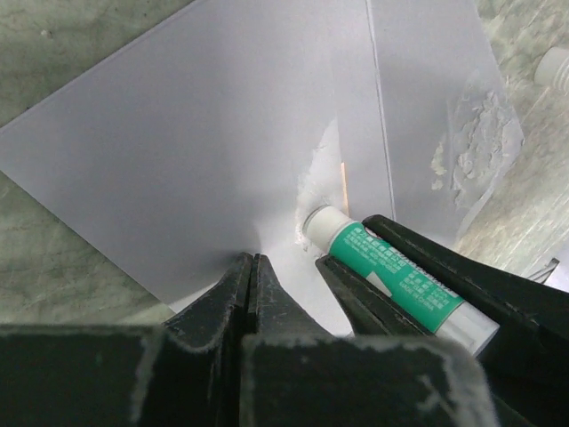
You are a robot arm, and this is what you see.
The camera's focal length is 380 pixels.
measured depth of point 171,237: 12.3 centimetres
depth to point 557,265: 68.5 centimetres
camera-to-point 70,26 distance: 7.7 centimetres
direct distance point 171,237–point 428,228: 17.6 centimetres
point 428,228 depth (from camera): 24.5 centimetres
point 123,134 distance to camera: 9.6 centimetres
